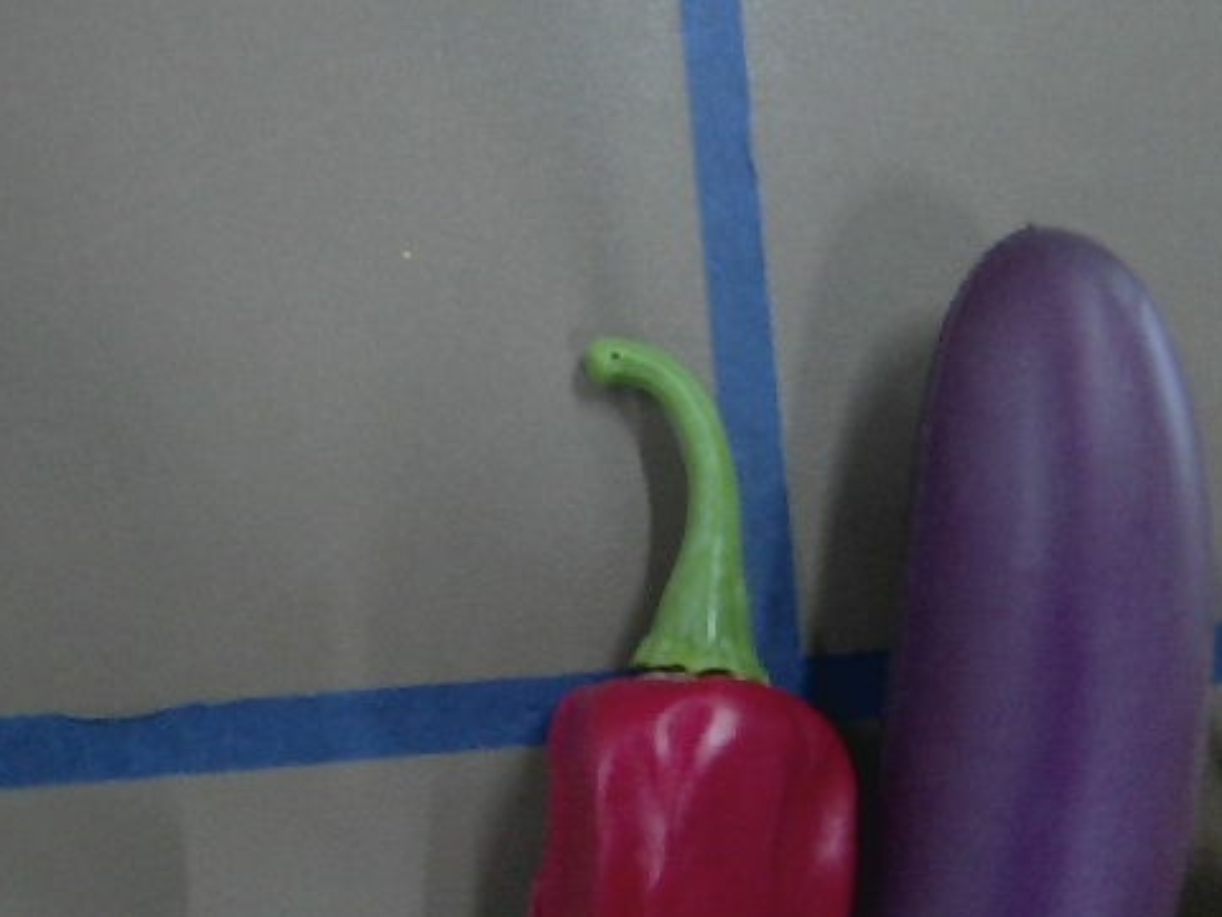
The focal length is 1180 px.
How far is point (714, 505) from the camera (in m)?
0.174
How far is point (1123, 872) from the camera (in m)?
0.146
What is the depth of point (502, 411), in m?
0.178
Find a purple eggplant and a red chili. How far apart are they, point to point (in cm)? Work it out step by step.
Purple eggplant: at (1052, 655), depth ≈ 15.0 cm
Red chili: at (701, 808), depth ≈ 14.5 cm
Offset across the image ≈ 4.9 cm
Depth offset = 15.0 − 14.5 = 0.5 cm
Distance = √(offset across the image² + depth offset²) = √(4.9² + 0.5²) = 4.9 cm
